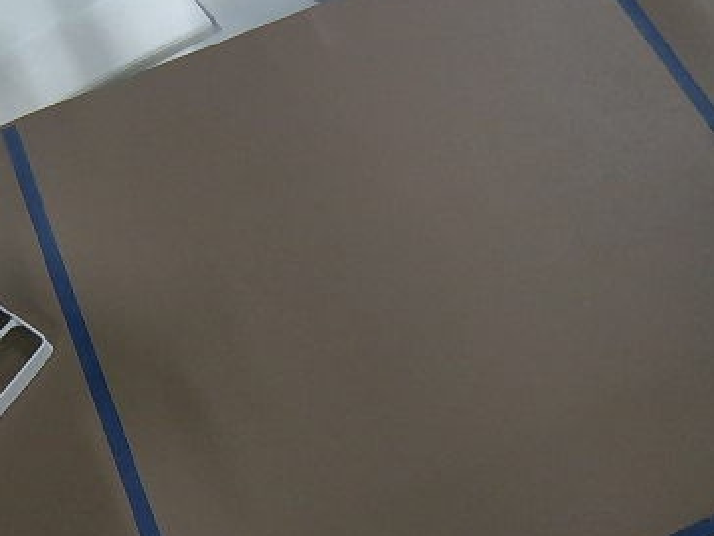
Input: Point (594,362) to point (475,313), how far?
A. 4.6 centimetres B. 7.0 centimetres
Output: B
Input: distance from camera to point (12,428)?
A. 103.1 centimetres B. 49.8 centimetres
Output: B
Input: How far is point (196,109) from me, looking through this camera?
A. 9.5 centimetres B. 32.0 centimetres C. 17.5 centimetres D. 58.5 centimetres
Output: D
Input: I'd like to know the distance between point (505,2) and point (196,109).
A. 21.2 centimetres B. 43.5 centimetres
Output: A
